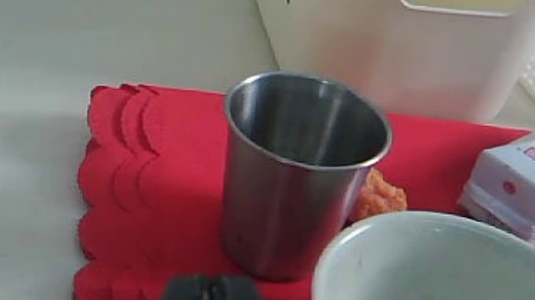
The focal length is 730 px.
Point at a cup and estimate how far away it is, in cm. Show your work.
Location: (308, 139)
Opposite edges: (304, 275), (309, 75)
Apparent size = sqrt((309 - 304)^2 + (275 - 75)^2) = 200 px
Real size: about 9.6 cm
Depth = focal length * real size / apparent size = 730 * 9.6 / 200 = 35.0 cm
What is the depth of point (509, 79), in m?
0.48
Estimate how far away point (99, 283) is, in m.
0.33
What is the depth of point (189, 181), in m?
0.39
